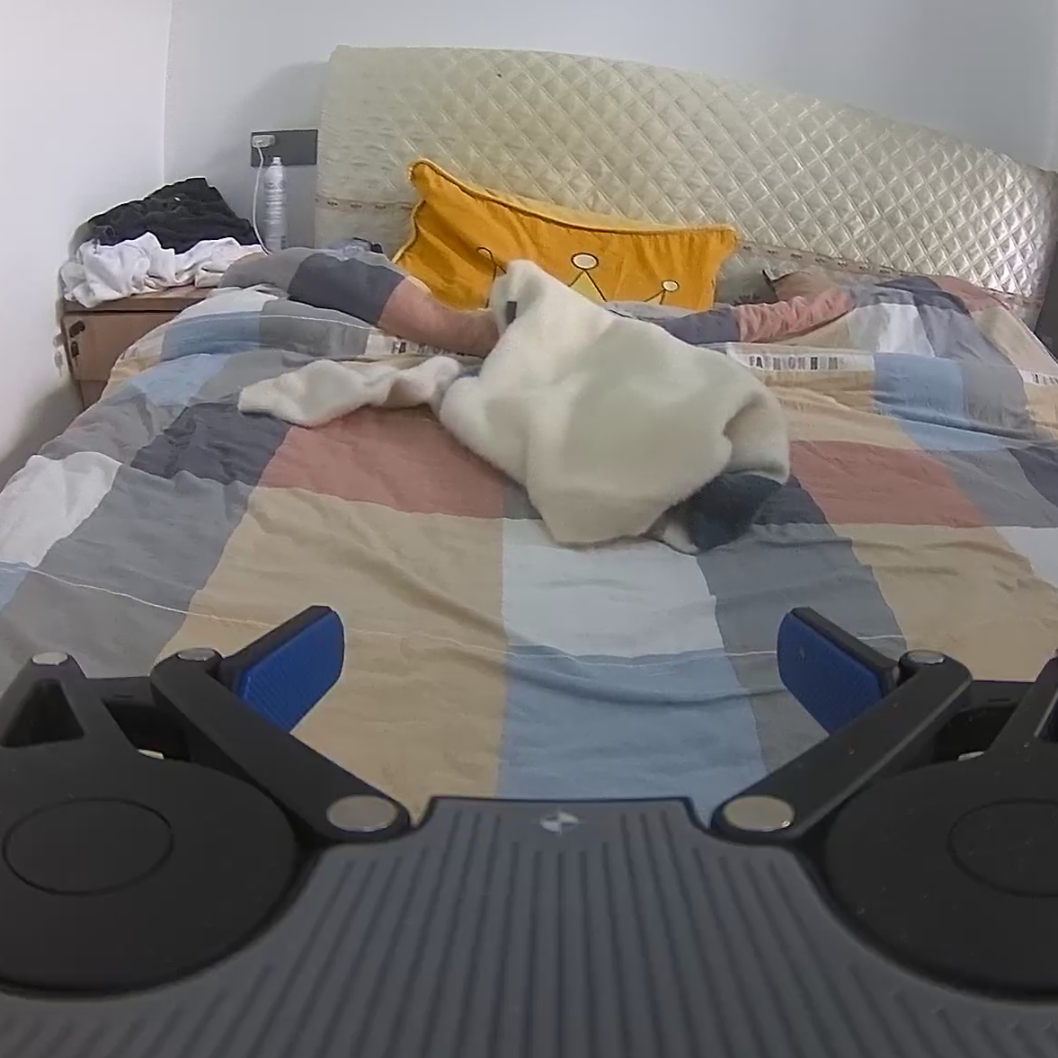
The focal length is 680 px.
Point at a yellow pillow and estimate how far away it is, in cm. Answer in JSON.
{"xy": [564, 252], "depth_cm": 127.2}
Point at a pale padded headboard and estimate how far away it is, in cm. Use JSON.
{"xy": [744, 153], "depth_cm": 131.9}
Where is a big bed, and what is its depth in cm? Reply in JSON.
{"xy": [403, 613], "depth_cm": 51.1}
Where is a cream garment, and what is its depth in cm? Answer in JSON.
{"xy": [609, 422], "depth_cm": 70.4}
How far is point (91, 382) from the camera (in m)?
1.258
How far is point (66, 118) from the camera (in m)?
0.985
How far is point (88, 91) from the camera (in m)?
1.030
